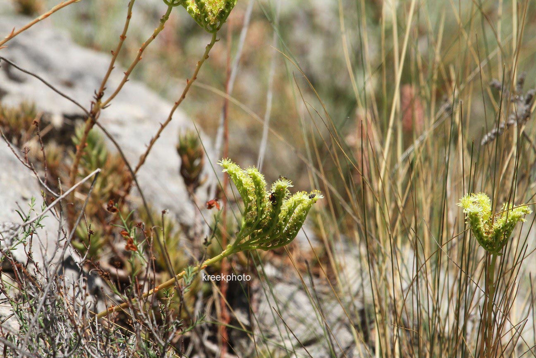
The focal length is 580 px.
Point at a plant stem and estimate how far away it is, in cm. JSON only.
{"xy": [170, 281], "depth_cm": 27.8}
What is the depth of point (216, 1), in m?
0.299
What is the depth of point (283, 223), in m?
0.276
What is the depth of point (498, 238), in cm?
28.2
